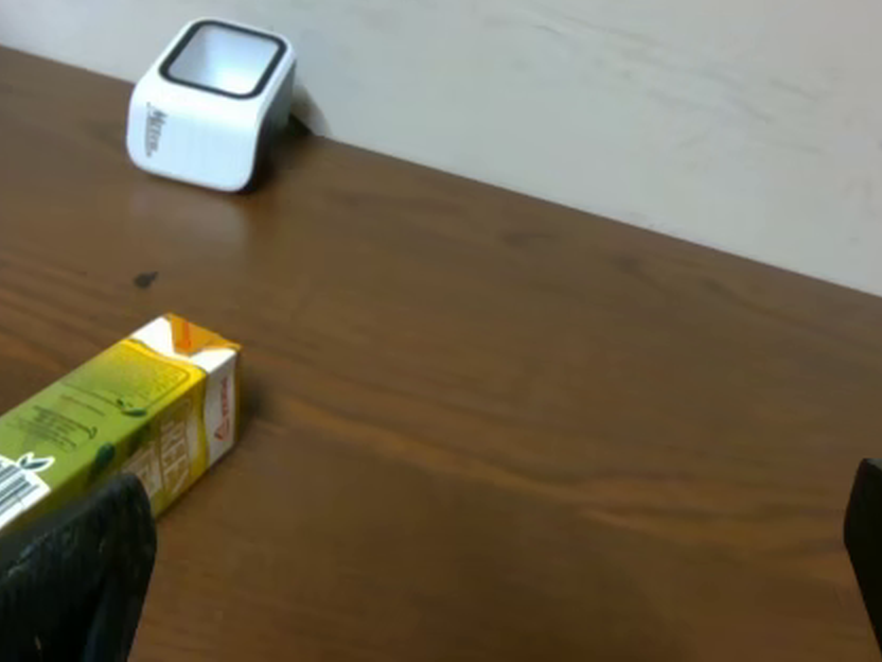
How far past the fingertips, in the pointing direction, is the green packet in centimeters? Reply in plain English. The green packet: 11.8 centimetres.
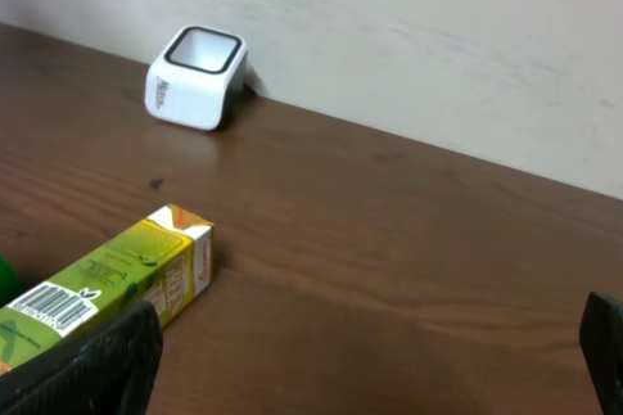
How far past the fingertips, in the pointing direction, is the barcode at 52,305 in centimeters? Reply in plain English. The barcode at 52,305: 7.9 centimetres.
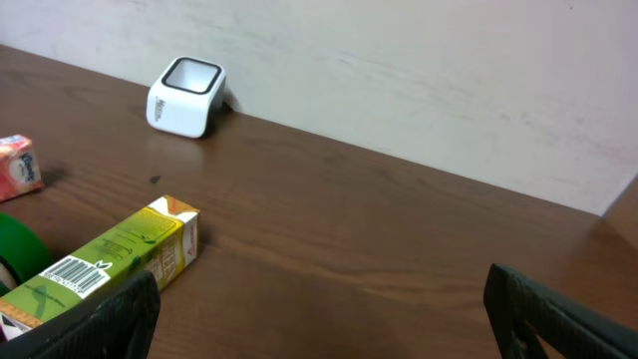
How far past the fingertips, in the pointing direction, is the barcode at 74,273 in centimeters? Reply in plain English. The barcode at 74,273: 8.2 centimetres.
